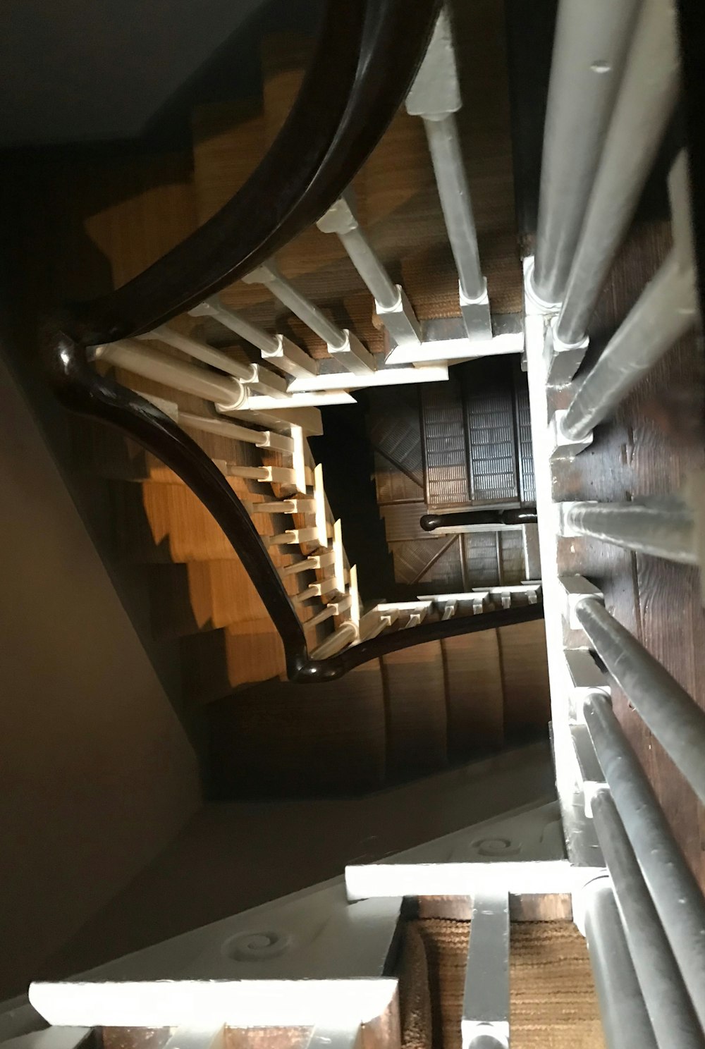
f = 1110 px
<question>camera to the stair step at x=184, y=524 distance pls
Report lengths in meters. Just the number.</question>
<answer>4.25</answer>
<question>does the spot at x=79, y=591 sit closer to the lens than the white baluster at x=450, y=171 does</question>
<answer>no</answer>
<question>Which is closest to the camera between the spot at x=38, y=448 and the spot at x=230, y=603?</question>
<answer>spot at x=38, y=448</answer>
<question>Give me the direct distance from the white baluster at x=450, y=171 to the spot at x=79, y=591. Report lengths in meters. Just the number.</question>
<answer>2.21</answer>
<question>how far is the stair step at x=184, y=524 from the spot at x=230, y=603 in real life
Report lengths in meters. Just the number.</question>
<answer>0.56</answer>
<question>What is the distance between the camera and the spot at x=23, y=68, in meters? Just the number.</question>
<answer>4.10</answer>
